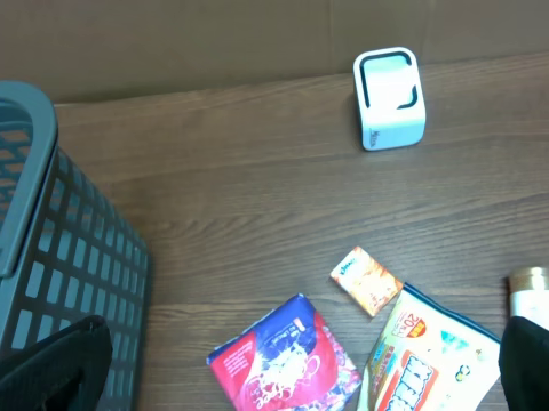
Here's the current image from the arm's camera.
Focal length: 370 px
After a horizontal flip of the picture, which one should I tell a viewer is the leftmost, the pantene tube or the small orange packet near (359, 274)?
the pantene tube

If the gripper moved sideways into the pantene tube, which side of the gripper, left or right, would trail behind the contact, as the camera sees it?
left

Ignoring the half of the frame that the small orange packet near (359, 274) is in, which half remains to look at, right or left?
left

